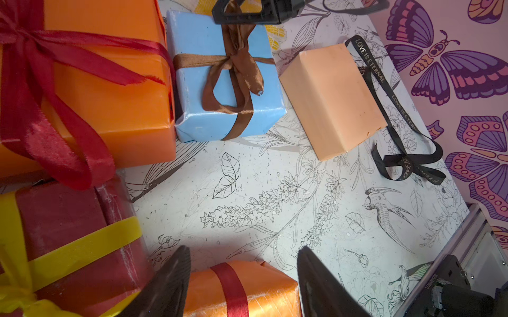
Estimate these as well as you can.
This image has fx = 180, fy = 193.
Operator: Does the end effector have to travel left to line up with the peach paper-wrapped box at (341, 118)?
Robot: No
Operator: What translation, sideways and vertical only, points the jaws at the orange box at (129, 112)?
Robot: 8.8 centimetres to the left and 5.4 centimetres up
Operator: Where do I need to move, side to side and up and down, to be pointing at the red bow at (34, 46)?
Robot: 13.9 centimetres to the left and 9.5 centimetres up
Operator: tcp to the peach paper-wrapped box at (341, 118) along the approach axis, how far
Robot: 21.9 centimetres
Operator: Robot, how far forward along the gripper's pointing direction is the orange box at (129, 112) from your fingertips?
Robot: 7.3 centimetres
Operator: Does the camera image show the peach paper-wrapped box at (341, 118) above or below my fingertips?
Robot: Above
